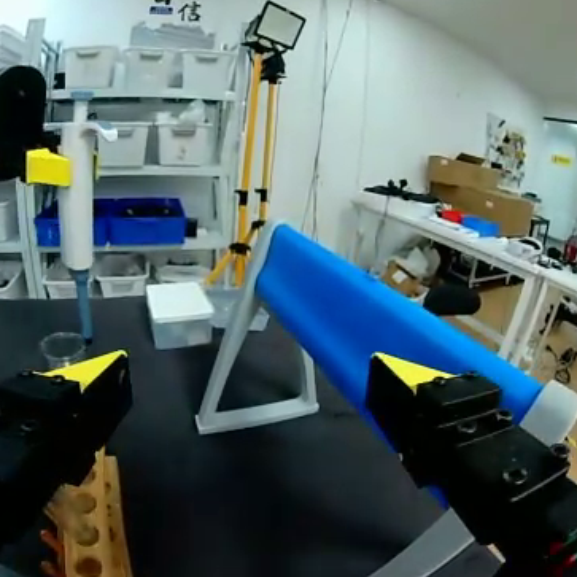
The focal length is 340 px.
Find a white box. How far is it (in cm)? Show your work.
Location: (178, 305)
Opposite edges: (150, 318), (213, 310)
Span in pixels = √((213 - 150)² + (318 - 310)²) = 64 px
Real span ≈ 10.6 cm
Depth = focal length · real span / span in pixels = 340 · 10.6 / 64 = 56.3 cm
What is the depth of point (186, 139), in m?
1.653
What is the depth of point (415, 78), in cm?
268.2
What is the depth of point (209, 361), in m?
0.518
